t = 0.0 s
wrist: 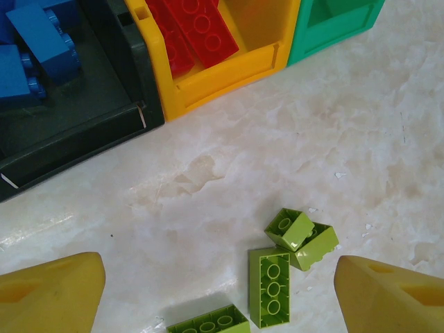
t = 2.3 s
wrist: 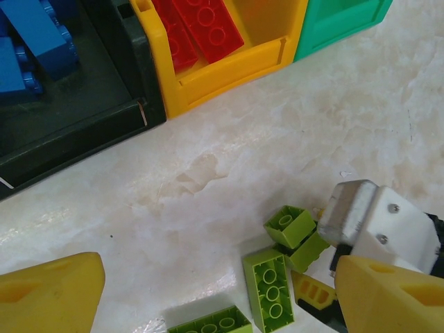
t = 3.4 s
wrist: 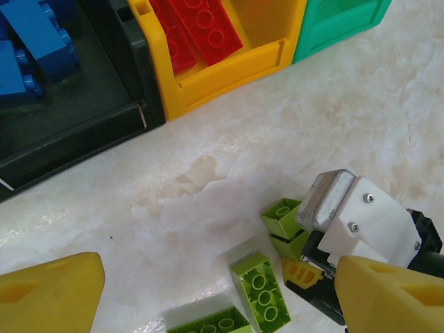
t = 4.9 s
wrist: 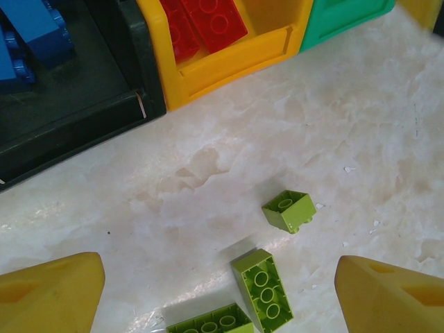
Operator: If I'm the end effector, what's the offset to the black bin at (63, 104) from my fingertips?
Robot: Approximately 0.109 m left, 0.029 m up and 0.119 m forward.
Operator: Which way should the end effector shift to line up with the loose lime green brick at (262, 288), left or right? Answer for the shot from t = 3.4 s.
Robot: Confirmed: right.
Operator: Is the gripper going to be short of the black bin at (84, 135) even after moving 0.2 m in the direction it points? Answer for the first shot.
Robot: no
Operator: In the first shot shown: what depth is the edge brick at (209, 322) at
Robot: 0.230 m.
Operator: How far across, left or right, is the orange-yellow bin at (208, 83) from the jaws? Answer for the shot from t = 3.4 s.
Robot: Best guess: 0.008 m left.
